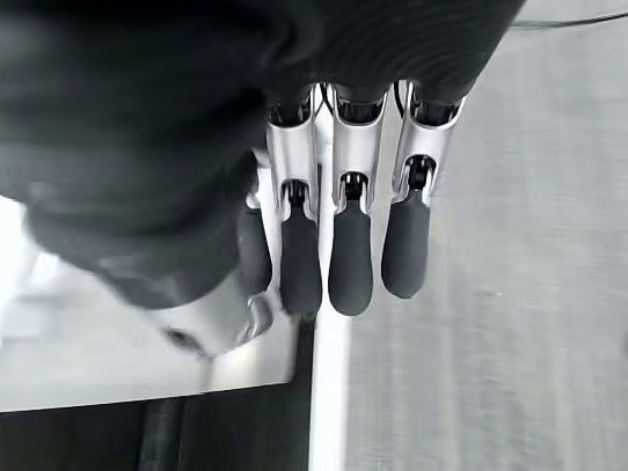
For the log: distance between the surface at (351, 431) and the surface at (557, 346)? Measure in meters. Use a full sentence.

The distance of the surface at (351, 431) from the surface at (557, 346) is about 0.320 meters.

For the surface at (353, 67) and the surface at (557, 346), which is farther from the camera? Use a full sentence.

In this photo, of the surface at (353, 67) and the surface at (557, 346), the more distant one is the surface at (557, 346).

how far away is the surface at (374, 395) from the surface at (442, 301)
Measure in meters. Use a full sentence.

Taking depth into account, the surface at (442, 301) and the surface at (374, 395) are 0.181 meters apart.

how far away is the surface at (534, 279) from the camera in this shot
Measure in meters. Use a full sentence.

From the lens, the surface at (534, 279) is about 0.527 meters away.

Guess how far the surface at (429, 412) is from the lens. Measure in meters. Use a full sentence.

The camera is separated from the surface at (429, 412) by 0.530 meters.

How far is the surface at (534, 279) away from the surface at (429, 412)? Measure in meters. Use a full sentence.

The surface at (429, 412) lies at a distance from the surface at (534, 279) of about 0.249 meters.

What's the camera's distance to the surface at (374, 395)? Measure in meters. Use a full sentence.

The camera's distance to the surface at (374, 395) comes out to 0.567 meters.

